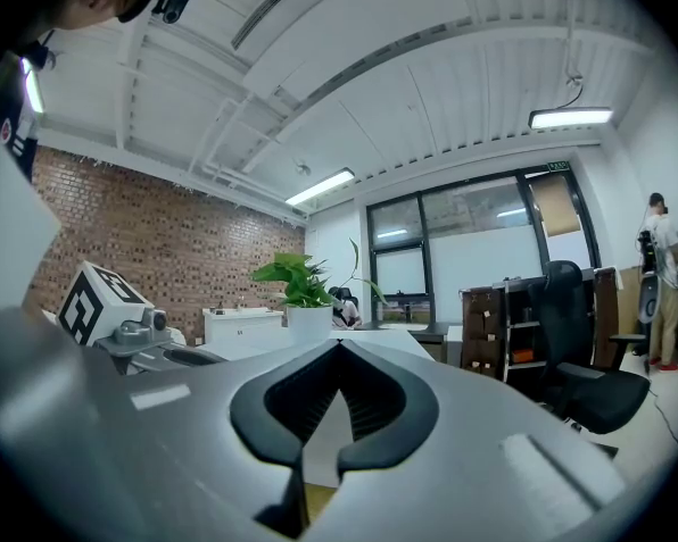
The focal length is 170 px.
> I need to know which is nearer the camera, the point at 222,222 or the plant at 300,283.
The plant at 300,283
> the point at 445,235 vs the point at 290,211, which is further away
The point at 290,211
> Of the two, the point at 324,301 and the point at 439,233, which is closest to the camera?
The point at 324,301
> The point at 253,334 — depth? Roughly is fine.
Around 42 centimetres
